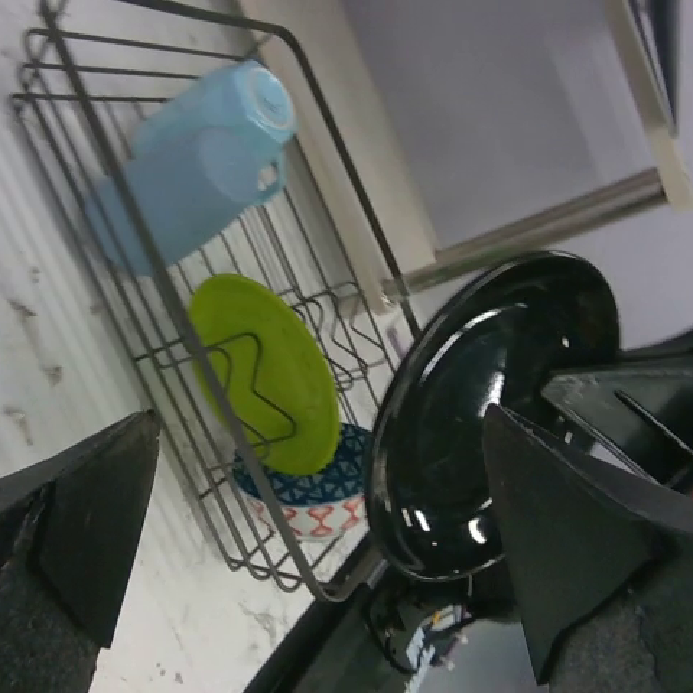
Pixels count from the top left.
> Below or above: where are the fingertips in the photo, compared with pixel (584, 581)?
The fingertips appear above pixel (584, 581) in the photo.
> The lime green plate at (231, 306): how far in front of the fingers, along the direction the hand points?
The forward offset of the lime green plate at (231, 306) from the gripper's fingertips along the gripper's pointing direction is 19.1 centimetres.
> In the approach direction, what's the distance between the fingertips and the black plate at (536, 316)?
Moving straight along its axis, the tool tip reaches the level of the black plate at (536, 316) after 8.6 centimetres.
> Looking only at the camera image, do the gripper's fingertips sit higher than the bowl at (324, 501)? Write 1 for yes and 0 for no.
1.
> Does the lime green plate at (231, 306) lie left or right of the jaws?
The side of the gripper that the lime green plate at (231, 306) is on is the left.
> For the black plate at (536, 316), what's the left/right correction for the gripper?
The horizontal offset in the image from the tool tip to the black plate at (536, 316) is 9.4 centimetres right.
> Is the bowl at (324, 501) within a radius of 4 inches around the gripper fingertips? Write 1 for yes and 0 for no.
0
